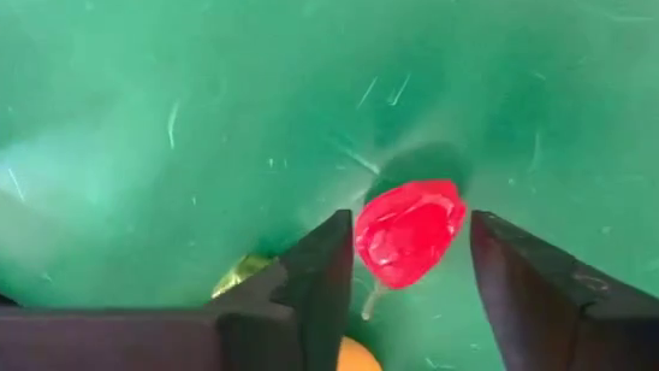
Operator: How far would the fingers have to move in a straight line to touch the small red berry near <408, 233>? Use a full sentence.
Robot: The gap between the jaw tips and the small red berry near <408, 233> is about 0.1 inches.
